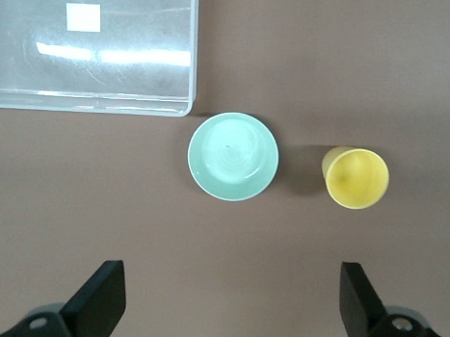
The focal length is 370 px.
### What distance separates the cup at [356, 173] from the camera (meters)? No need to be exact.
Looks like 0.53 meters.

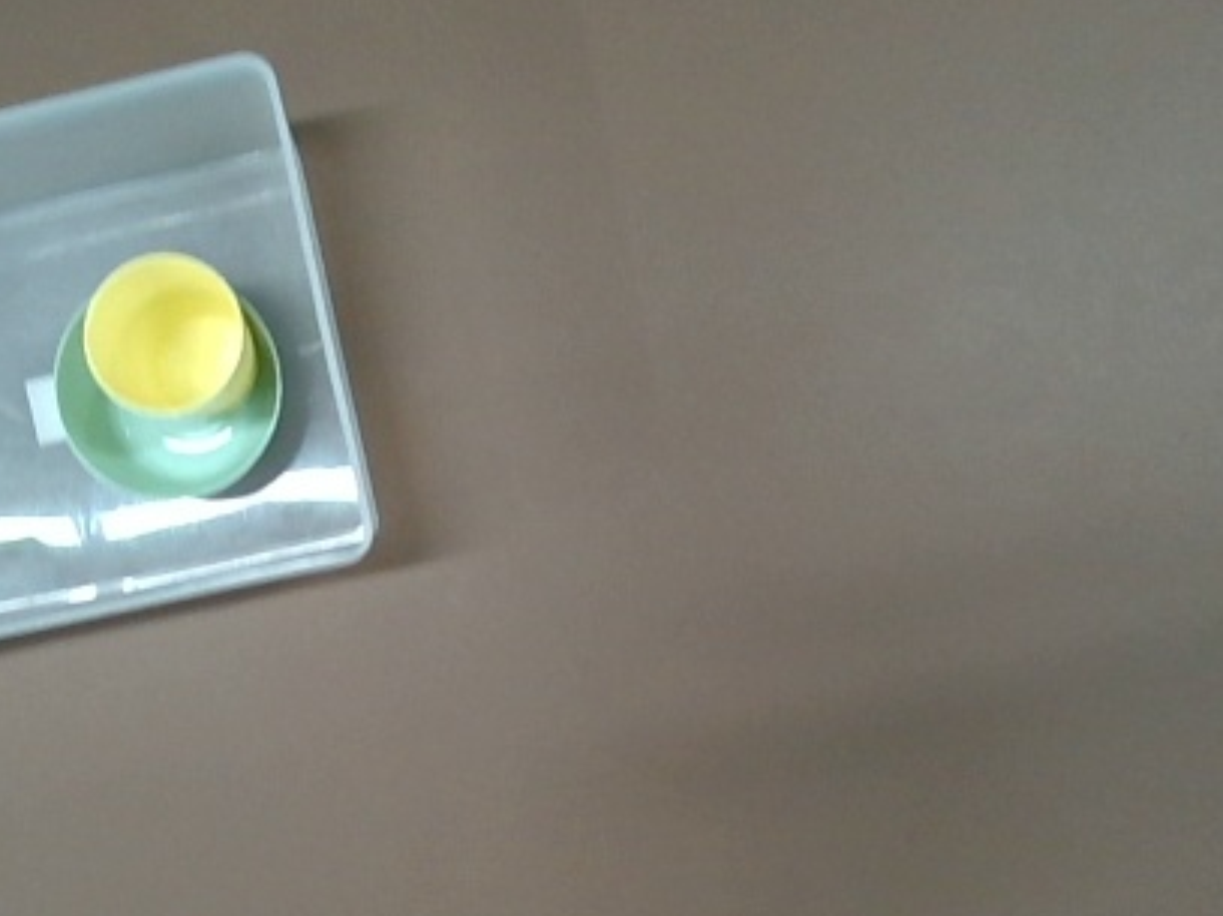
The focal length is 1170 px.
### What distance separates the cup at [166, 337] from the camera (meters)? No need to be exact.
Looks like 0.56 meters.

